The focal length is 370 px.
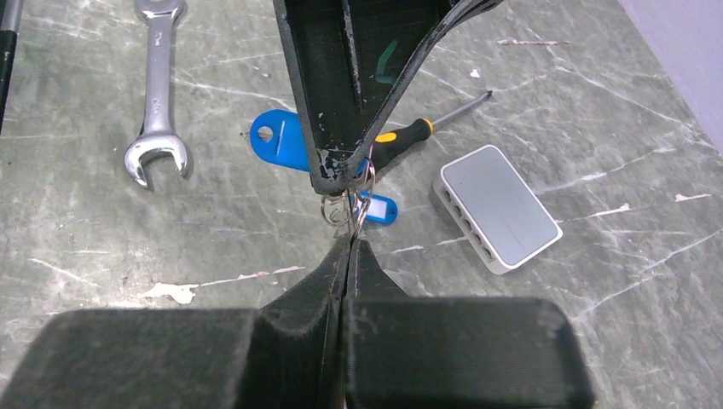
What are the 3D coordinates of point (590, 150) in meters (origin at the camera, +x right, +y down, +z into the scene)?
(0.236, -0.056, 0.391)

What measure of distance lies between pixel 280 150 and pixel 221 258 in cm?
16.4

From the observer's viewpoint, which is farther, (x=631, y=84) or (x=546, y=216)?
(x=631, y=84)

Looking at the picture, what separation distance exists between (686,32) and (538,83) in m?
0.21

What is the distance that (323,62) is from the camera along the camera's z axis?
0.14 meters

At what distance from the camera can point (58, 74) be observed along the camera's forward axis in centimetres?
31.9

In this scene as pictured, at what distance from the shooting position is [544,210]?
12.70 inches

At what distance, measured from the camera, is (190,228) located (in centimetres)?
28.6

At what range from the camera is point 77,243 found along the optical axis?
268 millimetres

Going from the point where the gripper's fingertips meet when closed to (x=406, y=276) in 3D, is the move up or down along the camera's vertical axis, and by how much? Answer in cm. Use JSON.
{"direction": "down", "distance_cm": 4.1}

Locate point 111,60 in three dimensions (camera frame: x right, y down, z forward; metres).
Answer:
(-0.235, -0.130, 0.334)

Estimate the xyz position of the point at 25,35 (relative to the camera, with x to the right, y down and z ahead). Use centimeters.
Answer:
(-30.8, -15.1, 33.0)

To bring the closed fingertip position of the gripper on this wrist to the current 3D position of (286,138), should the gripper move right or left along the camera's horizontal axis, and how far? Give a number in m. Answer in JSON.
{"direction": "left", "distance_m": 0.027}

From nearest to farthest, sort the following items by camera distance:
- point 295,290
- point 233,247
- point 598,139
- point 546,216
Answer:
point 295,290 < point 233,247 < point 546,216 < point 598,139

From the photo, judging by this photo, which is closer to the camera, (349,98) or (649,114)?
(349,98)

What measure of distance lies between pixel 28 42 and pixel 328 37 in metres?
0.36

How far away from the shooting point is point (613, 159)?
0.39 m

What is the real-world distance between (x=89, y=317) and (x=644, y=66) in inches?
23.74

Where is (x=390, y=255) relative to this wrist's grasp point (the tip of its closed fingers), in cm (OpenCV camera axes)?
(2.4, 2.5, 15.6)

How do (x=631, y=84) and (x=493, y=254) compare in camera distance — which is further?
(x=631, y=84)

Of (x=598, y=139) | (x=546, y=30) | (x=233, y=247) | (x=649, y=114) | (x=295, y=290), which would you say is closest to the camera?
(x=295, y=290)

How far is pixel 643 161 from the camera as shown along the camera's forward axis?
39.8cm

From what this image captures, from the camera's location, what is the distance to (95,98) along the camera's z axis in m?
0.32

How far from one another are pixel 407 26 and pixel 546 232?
24.0 cm

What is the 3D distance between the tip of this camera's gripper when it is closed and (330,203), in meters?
0.16

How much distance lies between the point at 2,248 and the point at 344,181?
10.78 inches

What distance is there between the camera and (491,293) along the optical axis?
308mm
